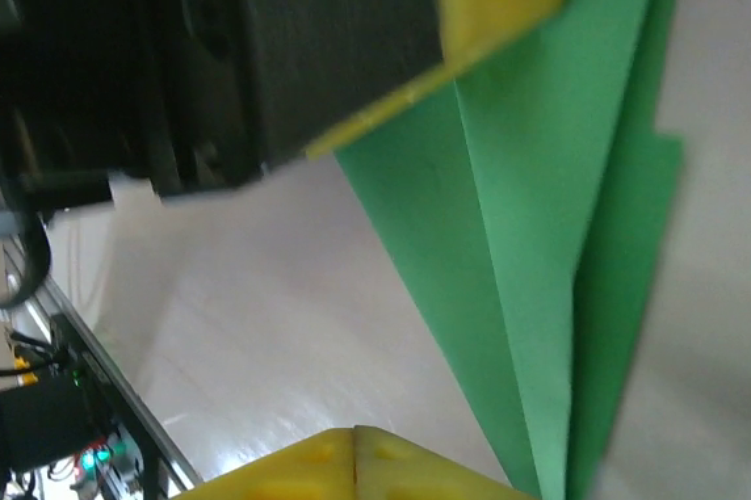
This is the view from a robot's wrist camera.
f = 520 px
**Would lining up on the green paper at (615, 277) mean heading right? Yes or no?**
yes

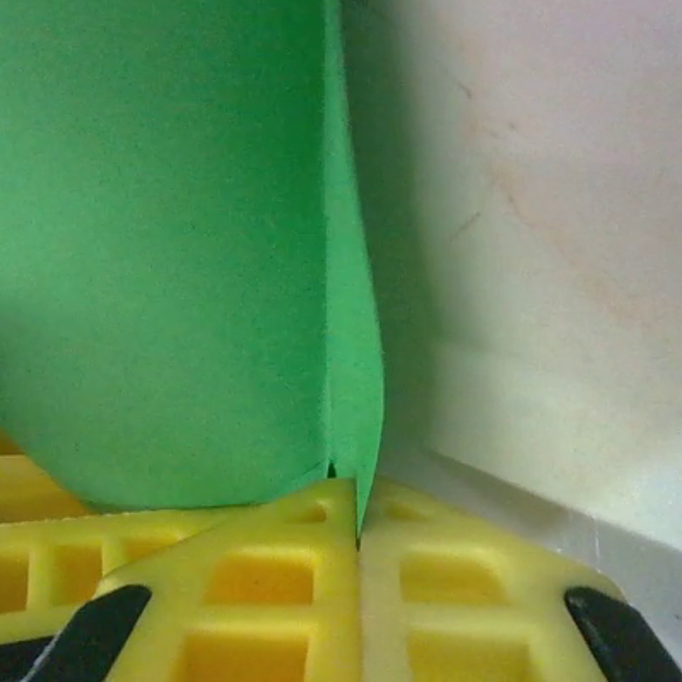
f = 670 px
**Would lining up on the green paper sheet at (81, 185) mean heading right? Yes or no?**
no

